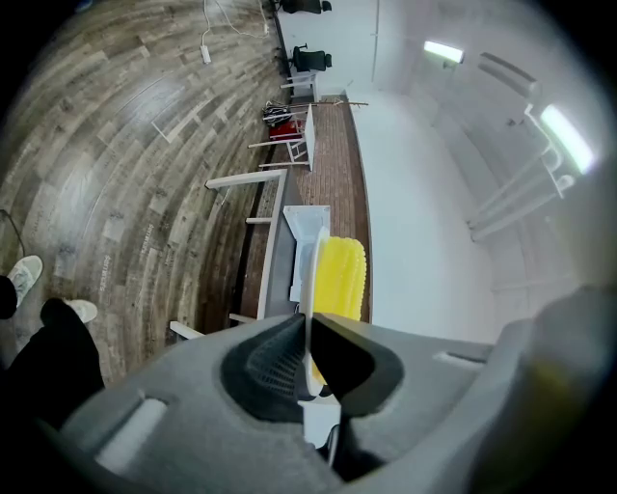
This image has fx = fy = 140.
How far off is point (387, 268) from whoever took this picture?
4.1 feet
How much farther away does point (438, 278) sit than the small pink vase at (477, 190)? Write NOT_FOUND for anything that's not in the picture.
NOT_FOUND
